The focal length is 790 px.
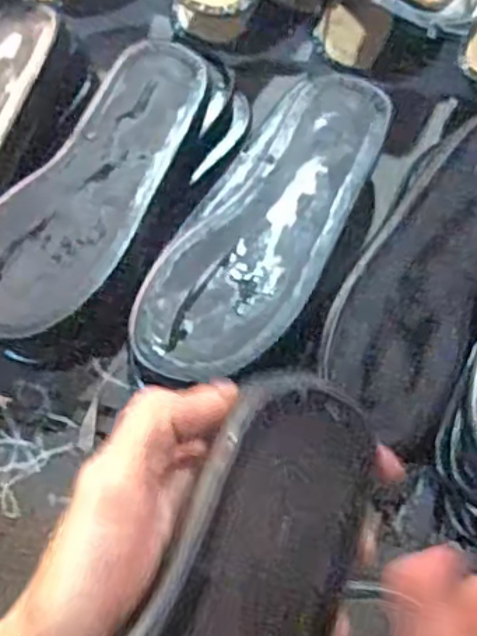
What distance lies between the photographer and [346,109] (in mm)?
565

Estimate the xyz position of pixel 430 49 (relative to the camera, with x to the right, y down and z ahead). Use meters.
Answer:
(0.154, -0.214, 0.690)

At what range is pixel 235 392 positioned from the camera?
287 millimetres

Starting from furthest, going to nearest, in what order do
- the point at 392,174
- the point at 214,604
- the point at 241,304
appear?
the point at 392,174
the point at 241,304
the point at 214,604

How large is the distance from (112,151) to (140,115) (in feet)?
0.11

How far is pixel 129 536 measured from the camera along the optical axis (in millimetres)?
249

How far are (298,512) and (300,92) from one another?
366 millimetres

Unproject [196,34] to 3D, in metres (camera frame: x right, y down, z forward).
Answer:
(-0.034, -0.220, 0.660)

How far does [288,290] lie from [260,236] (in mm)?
42

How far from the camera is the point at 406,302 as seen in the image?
1.760ft

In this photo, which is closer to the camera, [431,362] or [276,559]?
[276,559]

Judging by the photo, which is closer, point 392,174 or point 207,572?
point 207,572

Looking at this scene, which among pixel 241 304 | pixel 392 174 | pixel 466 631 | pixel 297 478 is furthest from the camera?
pixel 392 174

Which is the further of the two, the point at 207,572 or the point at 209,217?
the point at 209,217

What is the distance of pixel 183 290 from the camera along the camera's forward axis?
1.723 feet

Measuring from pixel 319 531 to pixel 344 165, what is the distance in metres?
0.33

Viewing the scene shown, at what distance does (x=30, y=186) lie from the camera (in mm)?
543

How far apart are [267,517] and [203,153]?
388mm

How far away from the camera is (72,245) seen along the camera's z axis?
53.6cm

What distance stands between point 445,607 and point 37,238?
0.39 metres

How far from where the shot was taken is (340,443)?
29.3 centimetres

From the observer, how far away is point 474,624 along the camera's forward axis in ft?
0.74

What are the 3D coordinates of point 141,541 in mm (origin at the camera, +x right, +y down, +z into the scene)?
(-31, 73, 251)
